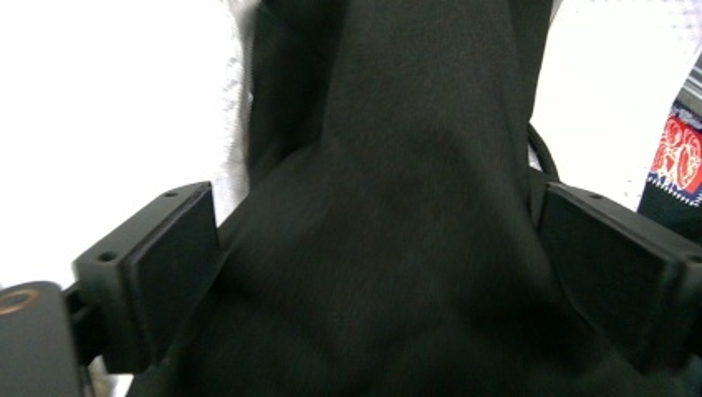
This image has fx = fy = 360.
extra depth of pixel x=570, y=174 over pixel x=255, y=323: 7.7 centimeters
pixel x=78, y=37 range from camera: 16.1 centimeters
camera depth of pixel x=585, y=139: 16.5 centimeters
